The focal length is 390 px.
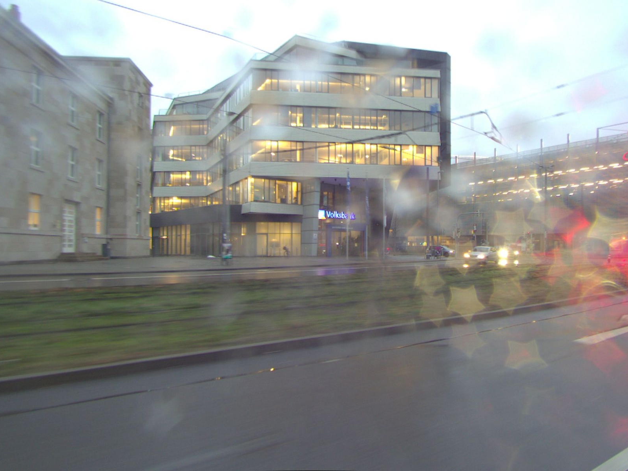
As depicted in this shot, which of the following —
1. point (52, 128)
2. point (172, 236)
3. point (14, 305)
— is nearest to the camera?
point (14, 305)

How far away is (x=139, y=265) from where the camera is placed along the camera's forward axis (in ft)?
61.5

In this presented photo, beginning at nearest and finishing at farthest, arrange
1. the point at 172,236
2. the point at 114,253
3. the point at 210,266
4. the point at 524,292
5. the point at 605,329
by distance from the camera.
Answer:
the point at 605,329
the point at 524,292
the point at 210,266
the point at 114,253
the point at 172,236

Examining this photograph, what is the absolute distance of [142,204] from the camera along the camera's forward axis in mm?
34440

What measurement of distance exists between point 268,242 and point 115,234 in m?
16.7

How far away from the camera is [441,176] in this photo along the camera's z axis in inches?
1668

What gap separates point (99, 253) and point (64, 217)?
10.2 ft

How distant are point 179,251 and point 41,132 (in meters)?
22.5

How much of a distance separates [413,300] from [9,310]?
27.4ft

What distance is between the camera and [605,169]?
7907 centimetres

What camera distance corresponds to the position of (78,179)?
2683cm

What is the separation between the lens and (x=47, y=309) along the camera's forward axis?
7.60 m

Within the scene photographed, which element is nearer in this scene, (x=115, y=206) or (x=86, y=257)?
(x=86, y=257)

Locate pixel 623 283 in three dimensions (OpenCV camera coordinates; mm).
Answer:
(10671, 1597, 13296)

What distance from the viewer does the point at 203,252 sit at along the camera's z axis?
44263mm

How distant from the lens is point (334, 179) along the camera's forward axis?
45.3 m

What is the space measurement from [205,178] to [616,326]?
183 feet

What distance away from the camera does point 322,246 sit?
51.5m

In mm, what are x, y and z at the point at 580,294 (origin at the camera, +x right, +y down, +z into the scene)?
(7092, 1504, 10258)

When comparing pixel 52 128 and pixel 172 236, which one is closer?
pixel 52 128

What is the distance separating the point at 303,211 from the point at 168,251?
1630 cm

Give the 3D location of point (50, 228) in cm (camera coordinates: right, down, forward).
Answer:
(-1609, -41, 2360)
